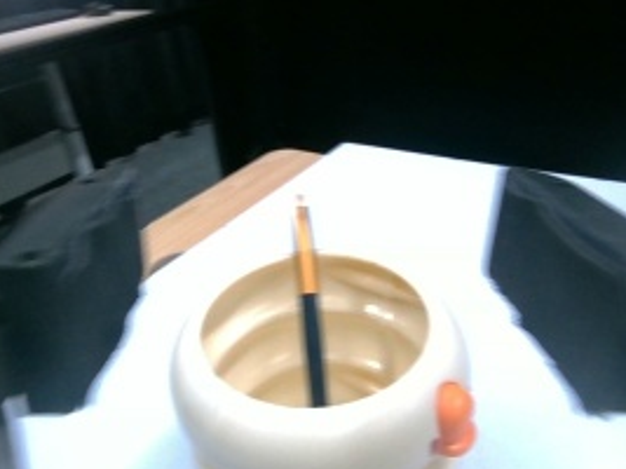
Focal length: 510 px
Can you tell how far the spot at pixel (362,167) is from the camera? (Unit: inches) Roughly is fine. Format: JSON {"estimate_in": 21}
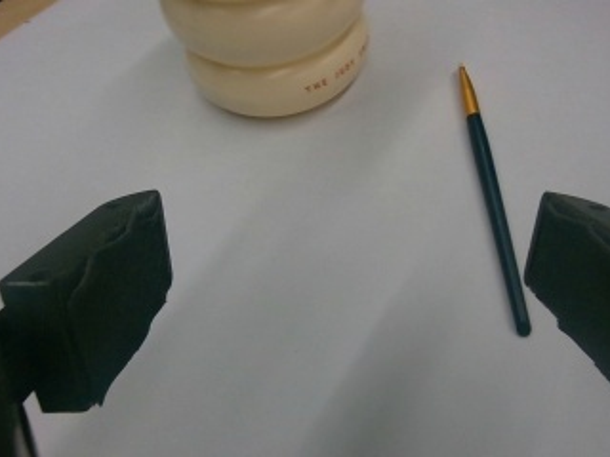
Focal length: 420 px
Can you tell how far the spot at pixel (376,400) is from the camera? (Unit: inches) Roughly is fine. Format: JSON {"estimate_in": 6}
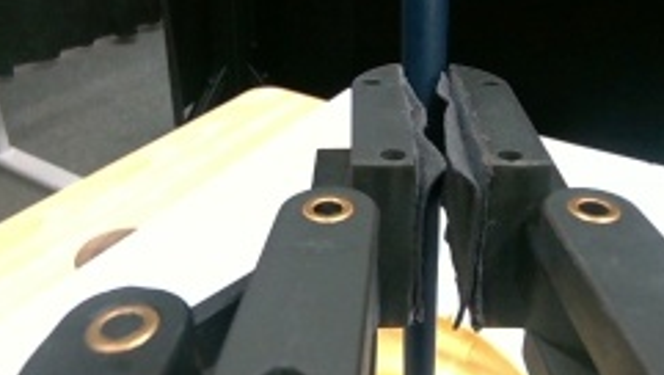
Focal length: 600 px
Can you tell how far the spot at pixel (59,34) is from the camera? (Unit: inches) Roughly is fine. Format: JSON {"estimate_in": 91}
